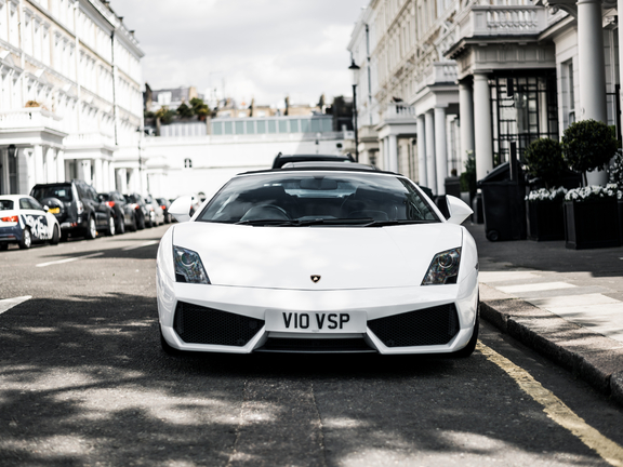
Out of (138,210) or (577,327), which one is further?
(138,210)

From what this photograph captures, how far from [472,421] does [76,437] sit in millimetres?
1932

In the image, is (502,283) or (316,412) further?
(502,283)

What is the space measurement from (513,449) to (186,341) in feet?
7.38

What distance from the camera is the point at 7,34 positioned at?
45.4 metres

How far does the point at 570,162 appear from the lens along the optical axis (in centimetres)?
1432

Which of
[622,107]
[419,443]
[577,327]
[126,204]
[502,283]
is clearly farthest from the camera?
[126,204]

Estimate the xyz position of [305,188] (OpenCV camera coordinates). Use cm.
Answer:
(-5, -36, 682)

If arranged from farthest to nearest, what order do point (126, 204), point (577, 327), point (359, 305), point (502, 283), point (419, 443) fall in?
point (126, 204), point (502, 283), point (577, 327), point (359, 305), point (419, 443)

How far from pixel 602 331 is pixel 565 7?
554 inches

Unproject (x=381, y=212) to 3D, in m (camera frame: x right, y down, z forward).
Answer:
(0.52, -0.16, 6.43)

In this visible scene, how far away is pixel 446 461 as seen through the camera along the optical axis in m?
3.67

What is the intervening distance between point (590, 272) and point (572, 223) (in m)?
3.56

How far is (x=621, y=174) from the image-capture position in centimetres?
1521

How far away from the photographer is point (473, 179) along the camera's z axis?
25.9 m

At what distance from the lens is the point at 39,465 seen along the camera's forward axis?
3.59m

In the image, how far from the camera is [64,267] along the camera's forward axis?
46.8ft

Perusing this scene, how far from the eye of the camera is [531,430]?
164 inches

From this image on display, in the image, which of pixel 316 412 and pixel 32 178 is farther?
pixel 32 178

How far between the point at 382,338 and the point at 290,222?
1226 mm

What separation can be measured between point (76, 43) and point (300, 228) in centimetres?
5862

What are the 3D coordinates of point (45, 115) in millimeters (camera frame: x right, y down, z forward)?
(-13282, -5925, 43099)

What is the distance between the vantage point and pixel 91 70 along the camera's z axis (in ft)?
218
